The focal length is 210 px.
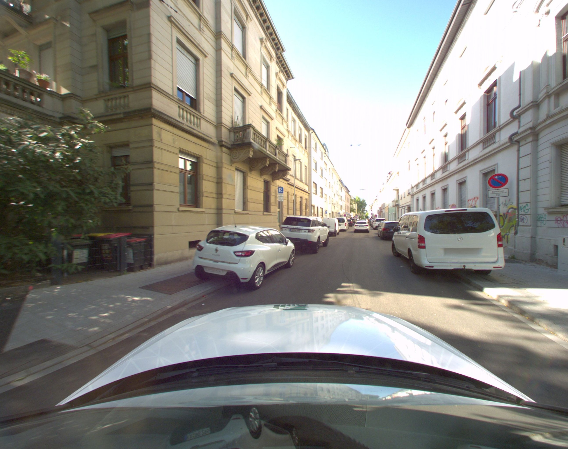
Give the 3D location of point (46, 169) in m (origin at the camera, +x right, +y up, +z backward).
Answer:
(-4.92, 1.08, -4.32)

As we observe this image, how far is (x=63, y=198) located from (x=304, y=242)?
7.96 meters

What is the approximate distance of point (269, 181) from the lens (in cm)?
1420

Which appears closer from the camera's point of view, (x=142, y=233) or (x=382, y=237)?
(x=142, y=233)

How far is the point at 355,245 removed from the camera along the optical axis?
520 inches

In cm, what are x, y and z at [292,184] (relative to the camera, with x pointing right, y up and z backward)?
(41, 364, -1998)

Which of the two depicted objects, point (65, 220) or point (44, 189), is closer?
point (44, 189)

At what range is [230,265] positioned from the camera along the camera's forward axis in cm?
475

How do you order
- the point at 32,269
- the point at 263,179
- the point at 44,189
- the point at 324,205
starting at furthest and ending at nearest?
the point at 324,205
the point at 263,179
the point at 32,269
the point at 44,189

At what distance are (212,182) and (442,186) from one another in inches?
618

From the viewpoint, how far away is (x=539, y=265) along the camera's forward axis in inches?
253

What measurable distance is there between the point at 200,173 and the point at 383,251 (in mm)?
9275

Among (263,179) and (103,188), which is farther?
(263,179)

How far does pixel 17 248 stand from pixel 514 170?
47.9ft

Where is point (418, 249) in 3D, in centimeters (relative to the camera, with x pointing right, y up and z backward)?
(355, -70, -577)

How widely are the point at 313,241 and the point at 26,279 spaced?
28.8ft

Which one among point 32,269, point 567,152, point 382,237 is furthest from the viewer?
point 382,237

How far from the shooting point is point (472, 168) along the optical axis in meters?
11.1

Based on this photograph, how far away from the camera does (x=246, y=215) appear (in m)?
11.3

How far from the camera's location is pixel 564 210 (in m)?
5.88

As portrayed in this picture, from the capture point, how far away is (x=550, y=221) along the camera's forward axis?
6.38m

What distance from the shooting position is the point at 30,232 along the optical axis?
4668 mm

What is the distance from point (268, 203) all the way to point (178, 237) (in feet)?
24.6
